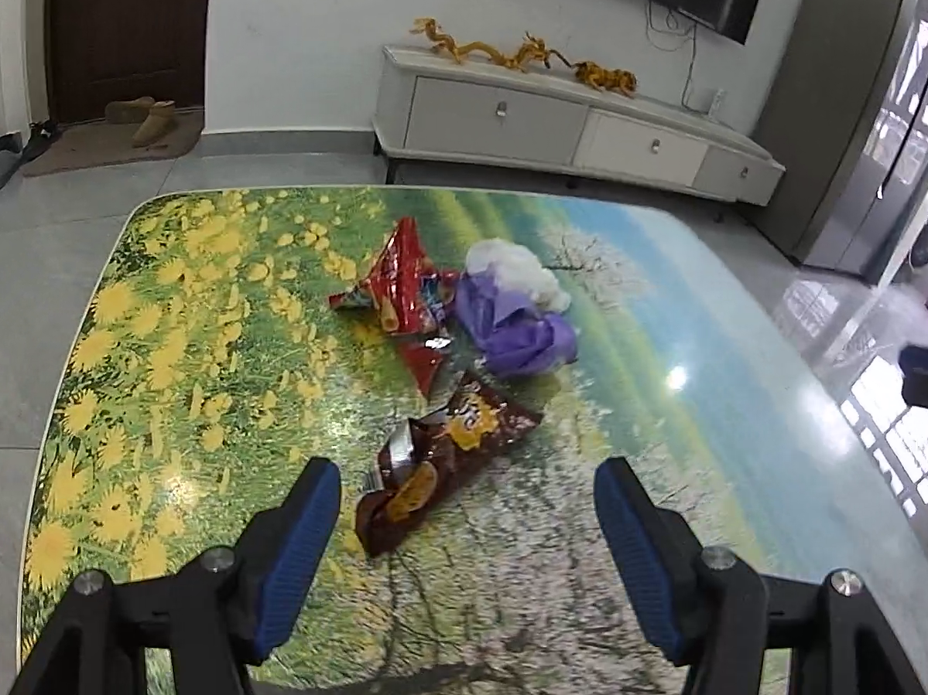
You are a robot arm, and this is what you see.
**Does the crumpled purple bag near [515, 321] have a width smaller than 8 centimeters?**
Yes

**To reach the red snack bag near [398, 291], does the white TV cabinet near [577, 128] need to go left or right, judging by the image?**
Left

**Tell me whether the crumpled purple bag near [515, 321] has to head closer to the camera or farther from the camera to reach the white TV cabinet near [577, 128].**
Farther

**In the wrist camera's frame, what's the left/right, up/down and forward/back translation from the brown snack bag near [445, 461] to the white TV cabinet near [577, 128]?**
Right by 36.9 centimeters, up by 74.7 centimeters, forward by 123.3 centimeters

**Picture-wise, is the brown snack bag near [445, 461] up or down from the crumpled purple bag near [515, 321]?**
Down

**If the robot picked up the red snack bag near [398, 291] and set it down at the white TV cabinet near [577, 128], would the object move farther from the camera or closer to the camera?**
Farther

**In the image, should the white TV cabinet near [577, 128] move up or down to reach the red snack bag near [398, 291]?**
Down

